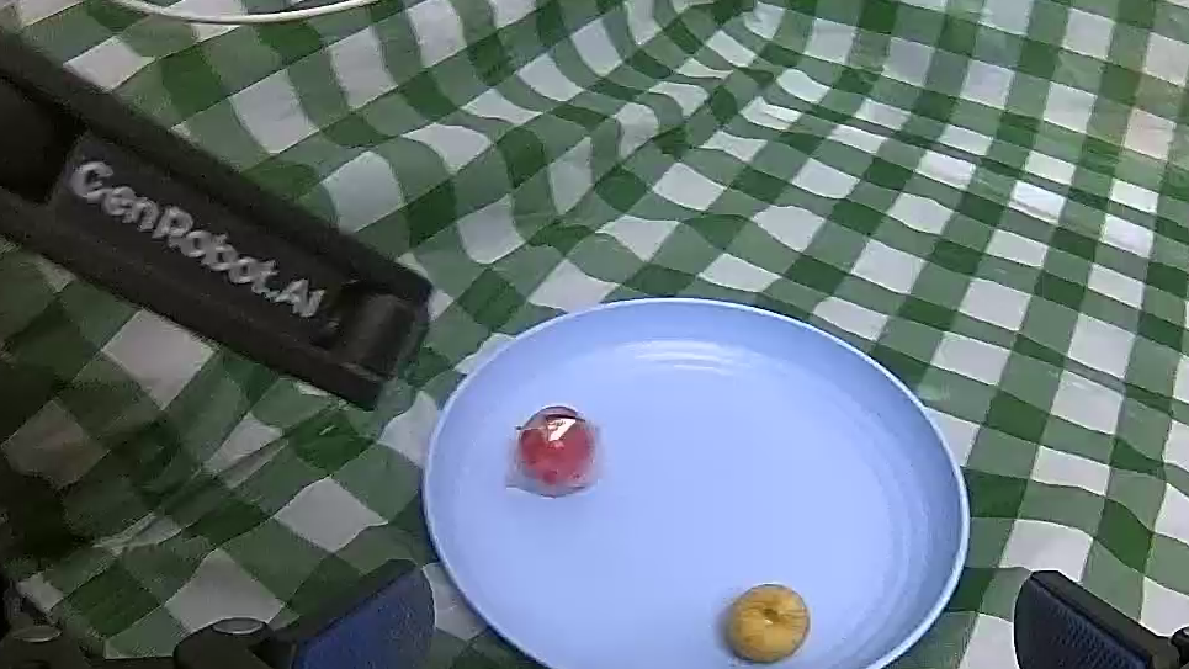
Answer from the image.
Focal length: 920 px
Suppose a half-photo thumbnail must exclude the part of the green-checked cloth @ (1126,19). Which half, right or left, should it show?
Left

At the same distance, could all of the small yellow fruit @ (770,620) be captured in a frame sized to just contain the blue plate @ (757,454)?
Yes

